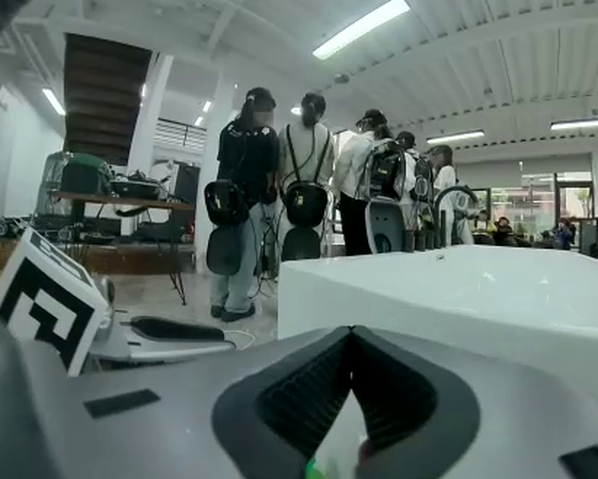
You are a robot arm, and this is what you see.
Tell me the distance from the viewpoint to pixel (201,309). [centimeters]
162.7 centimeters or so.
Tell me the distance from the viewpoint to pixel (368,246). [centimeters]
137.8 centimeters or so.
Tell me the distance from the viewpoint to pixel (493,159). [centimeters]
343.8 centimeters or so.
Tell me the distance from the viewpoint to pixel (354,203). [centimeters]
142.7 centimeters or so.
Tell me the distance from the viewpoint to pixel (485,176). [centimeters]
364.5 centimeters or so.
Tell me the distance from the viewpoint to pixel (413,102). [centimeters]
302.4 centimeters or so.
